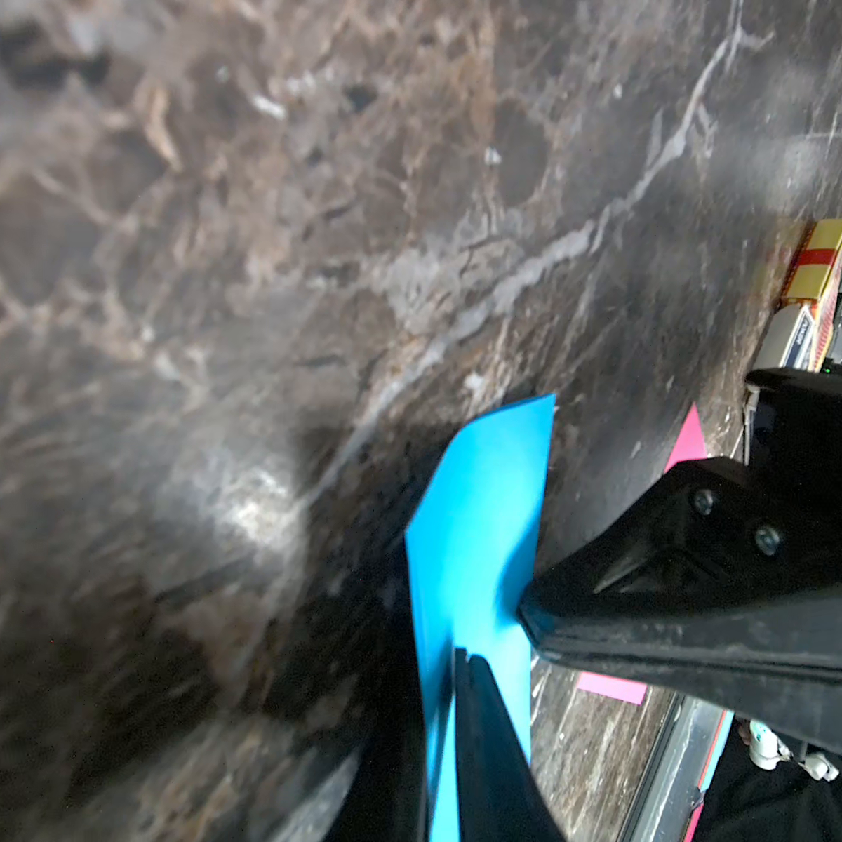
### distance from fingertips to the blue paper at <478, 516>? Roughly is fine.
0.03 m

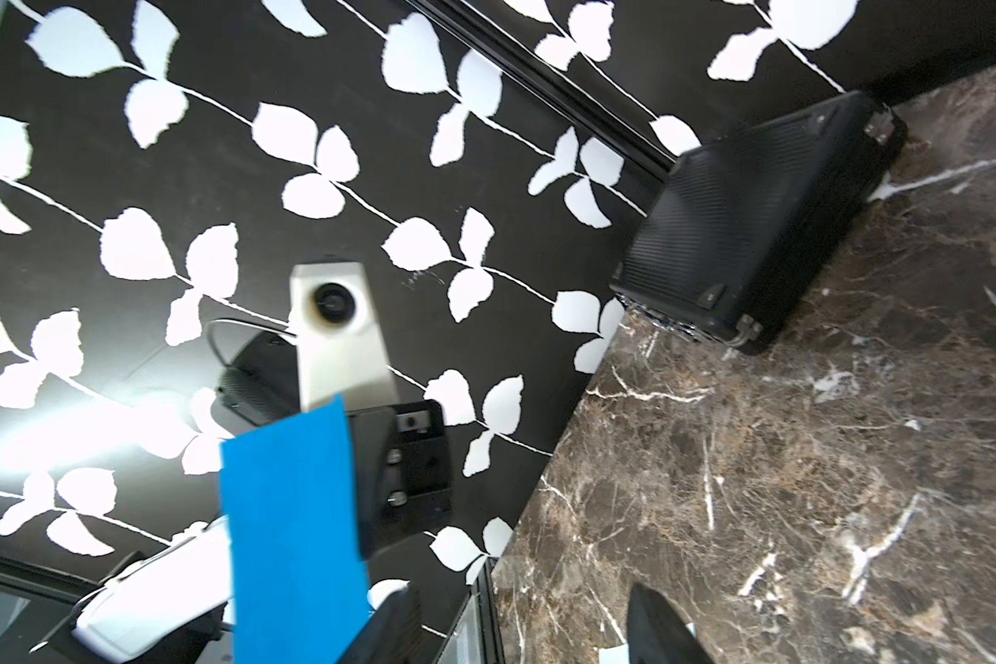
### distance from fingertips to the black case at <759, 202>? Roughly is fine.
0.41 m

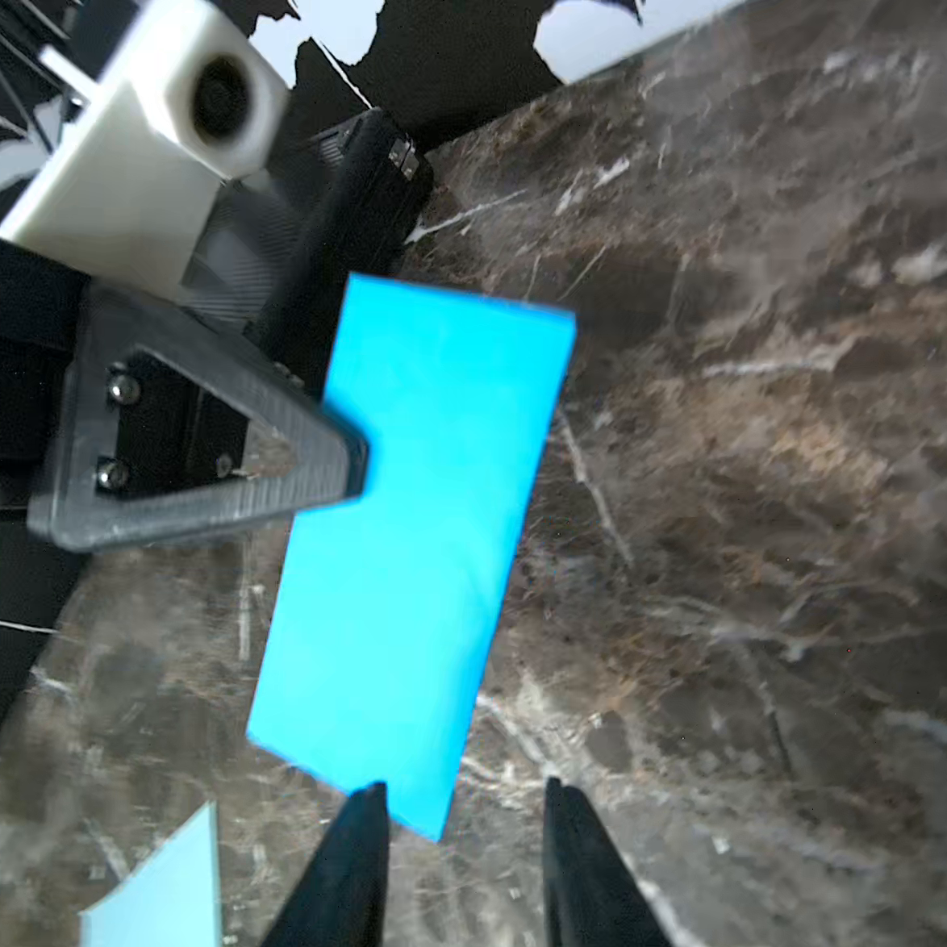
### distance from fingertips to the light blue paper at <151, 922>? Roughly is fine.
0.30 m

